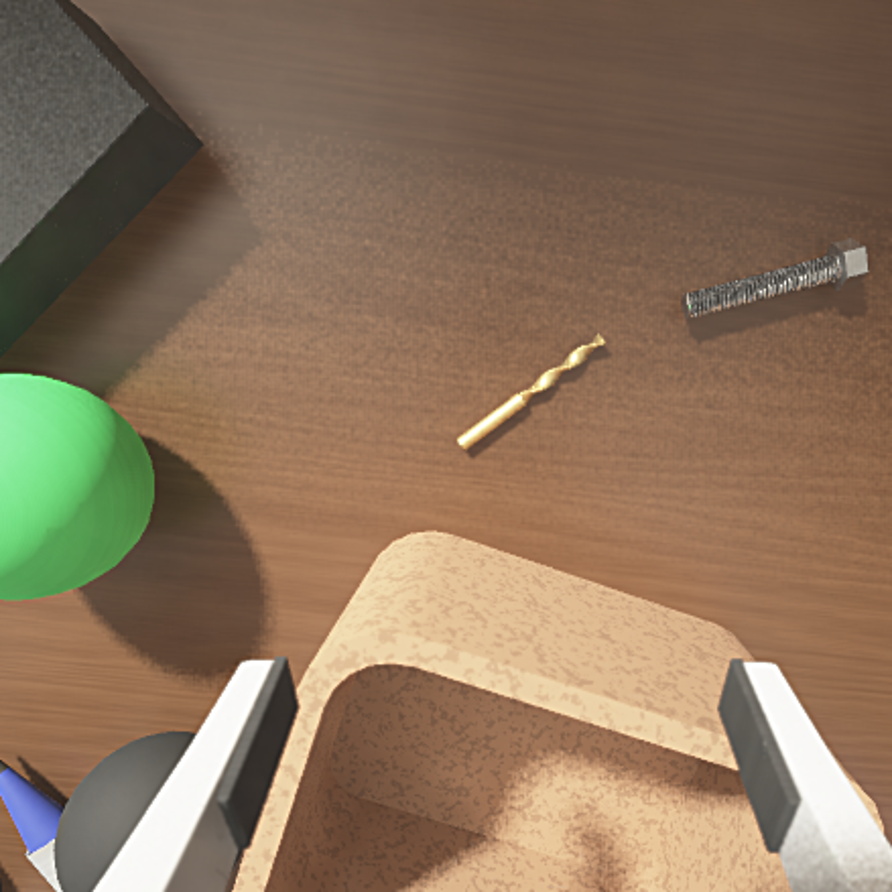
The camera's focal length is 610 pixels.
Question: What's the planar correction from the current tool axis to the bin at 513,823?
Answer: Shift 0.2 centimeters to the right and 15.0 centimeters down.

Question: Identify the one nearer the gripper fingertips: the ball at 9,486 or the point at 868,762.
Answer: The answer is the ball at 9,486.

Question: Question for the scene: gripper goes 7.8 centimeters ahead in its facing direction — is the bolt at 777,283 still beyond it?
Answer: yes

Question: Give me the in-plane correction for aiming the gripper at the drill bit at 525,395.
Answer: Correction is 0.5 centimeters to the right and 0.2 centimeters up.

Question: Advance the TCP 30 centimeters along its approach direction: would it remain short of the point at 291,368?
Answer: no

